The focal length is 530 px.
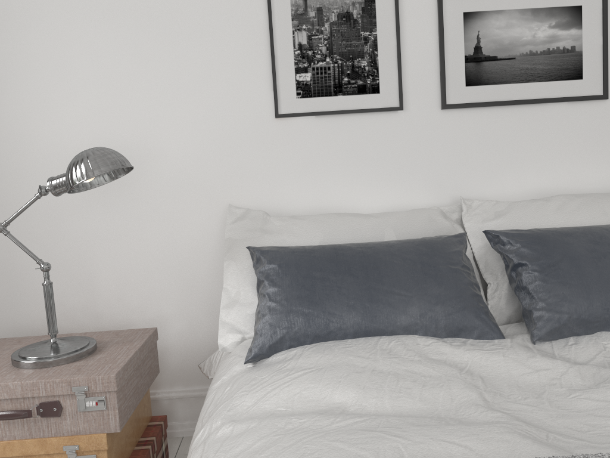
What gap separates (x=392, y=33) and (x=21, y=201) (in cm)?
173

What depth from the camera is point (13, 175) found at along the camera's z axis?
7.33 ft

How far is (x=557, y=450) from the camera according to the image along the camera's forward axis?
1072 mm

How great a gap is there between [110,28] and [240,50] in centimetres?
54

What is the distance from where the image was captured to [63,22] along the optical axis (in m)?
2.18

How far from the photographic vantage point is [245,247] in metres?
2.02

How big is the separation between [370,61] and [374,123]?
0.85 ft

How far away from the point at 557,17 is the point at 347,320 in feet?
5.30

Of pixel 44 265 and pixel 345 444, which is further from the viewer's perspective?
pixel 44 265

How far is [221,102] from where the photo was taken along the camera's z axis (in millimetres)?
2230

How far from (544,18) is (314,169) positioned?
3.81ft

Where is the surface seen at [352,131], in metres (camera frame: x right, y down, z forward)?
(0.21, -0.42, 2.26)

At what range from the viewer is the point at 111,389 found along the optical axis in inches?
63.1

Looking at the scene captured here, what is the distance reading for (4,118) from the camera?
2.21 metres

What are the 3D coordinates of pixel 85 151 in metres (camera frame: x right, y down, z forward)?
(-0.71, -0.25, 1.71)

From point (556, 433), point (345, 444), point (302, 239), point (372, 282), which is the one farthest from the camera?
point (302, 239)

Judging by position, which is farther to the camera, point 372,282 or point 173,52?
point 173,52

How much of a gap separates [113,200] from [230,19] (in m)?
0.91

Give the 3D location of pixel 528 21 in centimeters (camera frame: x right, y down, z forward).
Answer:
(94, -88, 223)

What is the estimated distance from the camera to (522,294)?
1771mm

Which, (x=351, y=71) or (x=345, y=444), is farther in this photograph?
(x=351, y=71)

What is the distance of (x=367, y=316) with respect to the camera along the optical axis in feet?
5.39

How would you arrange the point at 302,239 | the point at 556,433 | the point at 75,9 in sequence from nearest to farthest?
the point at 556,433
the point at 302,239
the point at 75,9
